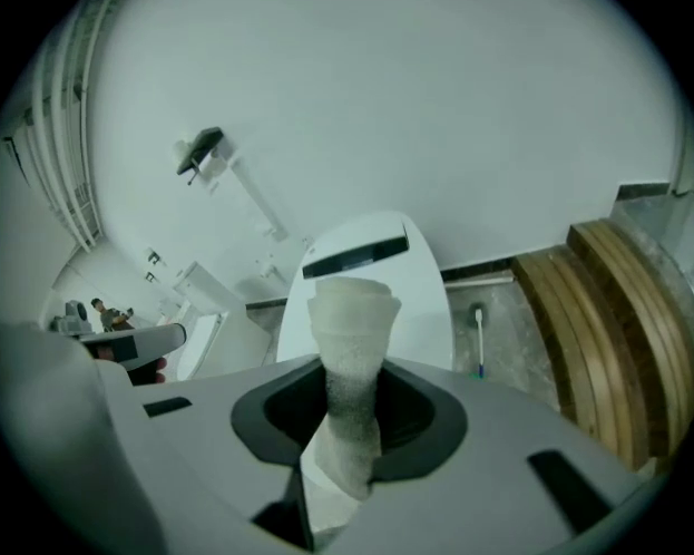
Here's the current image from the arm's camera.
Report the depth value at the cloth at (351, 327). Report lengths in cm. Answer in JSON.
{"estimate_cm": 8.2}

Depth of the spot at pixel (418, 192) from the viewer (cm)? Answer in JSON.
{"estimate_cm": 52.5}

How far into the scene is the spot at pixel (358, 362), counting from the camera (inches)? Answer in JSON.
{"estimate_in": 3.2}

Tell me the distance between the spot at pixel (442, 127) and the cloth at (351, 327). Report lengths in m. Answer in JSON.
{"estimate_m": 0.607}

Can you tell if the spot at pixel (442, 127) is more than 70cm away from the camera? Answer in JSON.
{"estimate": false}

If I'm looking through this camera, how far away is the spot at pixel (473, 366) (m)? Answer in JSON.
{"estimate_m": 0.509}

